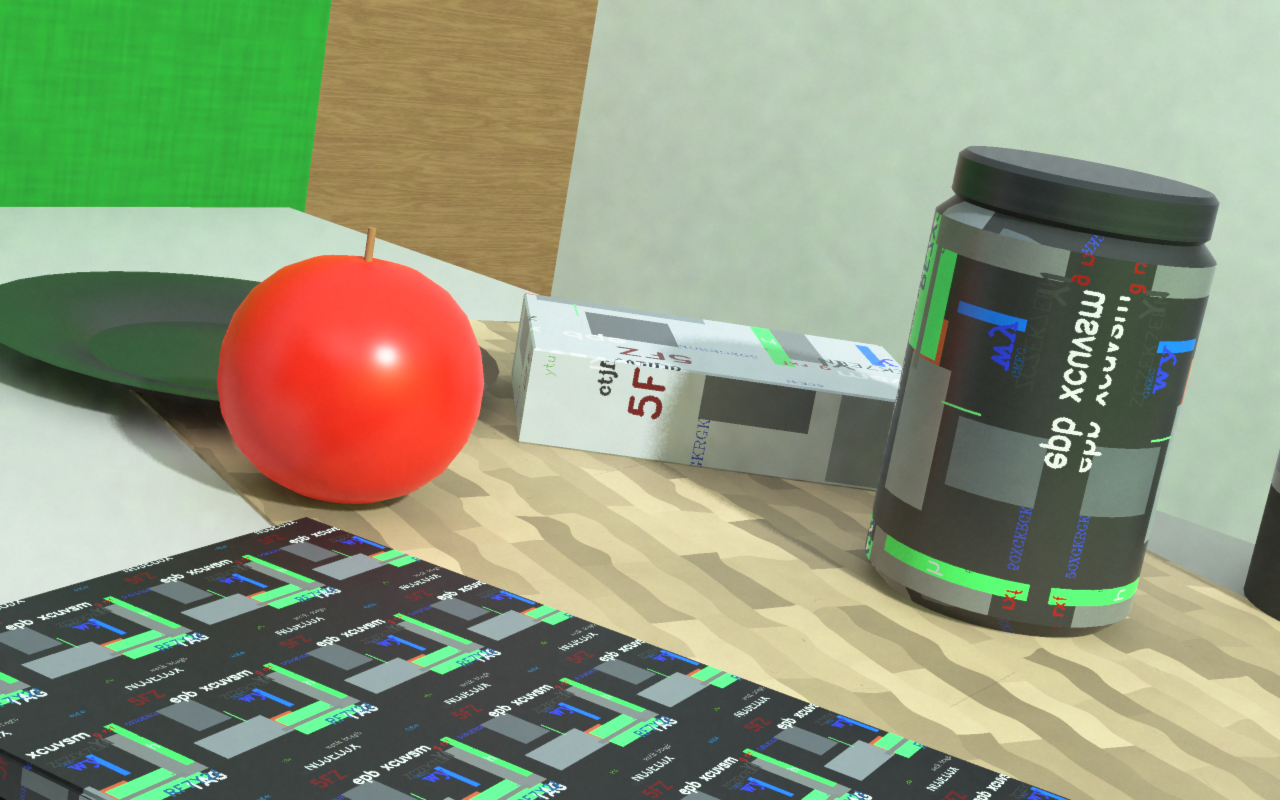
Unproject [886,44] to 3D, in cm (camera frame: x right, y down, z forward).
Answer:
(14.7, -21.2, 112.4)

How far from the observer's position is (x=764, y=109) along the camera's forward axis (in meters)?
1.185

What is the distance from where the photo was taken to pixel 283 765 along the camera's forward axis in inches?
15.30

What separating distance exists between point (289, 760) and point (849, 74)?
2.702 ft

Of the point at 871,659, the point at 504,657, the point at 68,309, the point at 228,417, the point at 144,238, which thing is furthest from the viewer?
the point at 144,238

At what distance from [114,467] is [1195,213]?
1.107 feet

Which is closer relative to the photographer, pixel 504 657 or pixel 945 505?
pixel 504 657

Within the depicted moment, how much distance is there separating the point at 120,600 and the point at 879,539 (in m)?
0.245

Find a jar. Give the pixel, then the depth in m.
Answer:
(1041,391), 0.553 m

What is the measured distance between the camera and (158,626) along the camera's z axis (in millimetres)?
447

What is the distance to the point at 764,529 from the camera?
0.636 meters

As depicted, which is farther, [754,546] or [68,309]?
[68,309]

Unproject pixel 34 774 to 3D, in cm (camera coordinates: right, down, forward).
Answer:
(-11.9, 7.4, 37.0)

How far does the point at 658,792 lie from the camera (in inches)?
15.99

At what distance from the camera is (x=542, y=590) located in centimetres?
54.2

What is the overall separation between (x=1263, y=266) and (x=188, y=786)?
29.70 inches

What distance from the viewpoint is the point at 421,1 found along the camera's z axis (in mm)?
3972

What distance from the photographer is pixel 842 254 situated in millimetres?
1156
